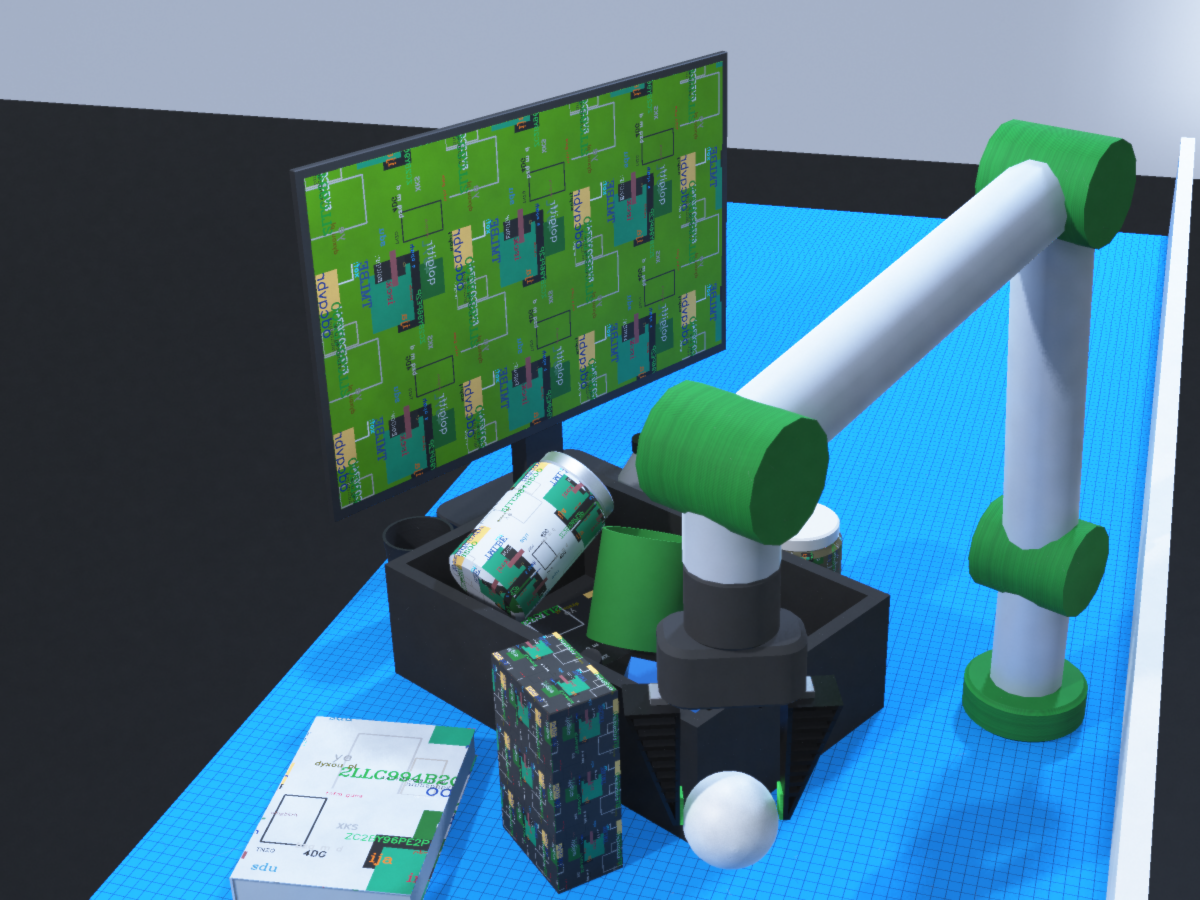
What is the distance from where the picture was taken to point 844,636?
1.42 meters

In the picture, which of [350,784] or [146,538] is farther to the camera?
[146,538]

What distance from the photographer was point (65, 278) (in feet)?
16.39

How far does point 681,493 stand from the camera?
3.352 feet

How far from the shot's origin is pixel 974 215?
1173mm

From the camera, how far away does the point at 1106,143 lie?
1205mm

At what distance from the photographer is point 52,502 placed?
12.170 ft

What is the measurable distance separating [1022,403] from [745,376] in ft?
2.82

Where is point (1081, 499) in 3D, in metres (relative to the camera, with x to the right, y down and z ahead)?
(0.537, 0.055, 1.850)

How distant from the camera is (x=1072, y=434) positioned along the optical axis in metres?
1.34

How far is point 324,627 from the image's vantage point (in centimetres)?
321.4

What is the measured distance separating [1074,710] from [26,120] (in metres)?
6.05

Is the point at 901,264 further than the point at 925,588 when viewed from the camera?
No

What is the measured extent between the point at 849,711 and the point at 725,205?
689 mm

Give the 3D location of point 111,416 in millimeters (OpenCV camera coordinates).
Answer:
(-1210, -83, 4108)

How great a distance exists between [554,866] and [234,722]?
5.799 feet

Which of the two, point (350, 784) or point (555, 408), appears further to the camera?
point (555, 408)
